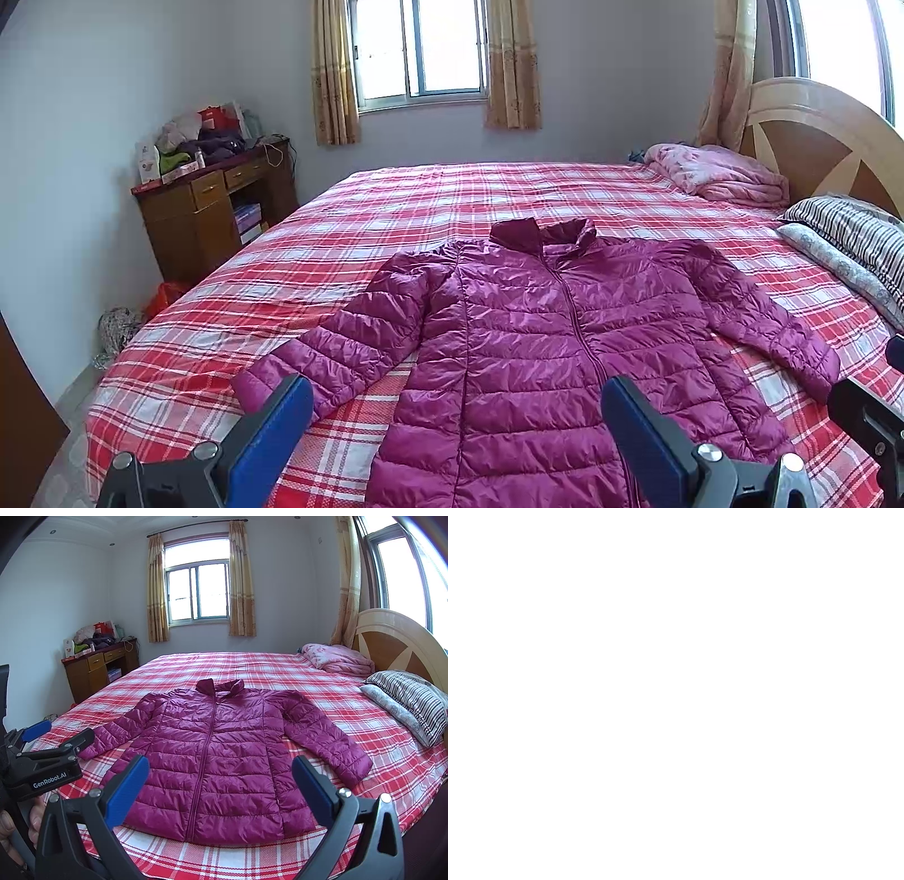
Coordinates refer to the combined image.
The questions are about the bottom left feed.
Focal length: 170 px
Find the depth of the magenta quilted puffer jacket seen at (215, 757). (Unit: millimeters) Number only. 374
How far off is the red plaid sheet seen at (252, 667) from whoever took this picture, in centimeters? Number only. 105.0
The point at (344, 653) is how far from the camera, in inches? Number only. 38.5
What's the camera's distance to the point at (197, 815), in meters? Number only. 0.263
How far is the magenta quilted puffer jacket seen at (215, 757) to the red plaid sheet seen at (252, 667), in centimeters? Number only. 79.8
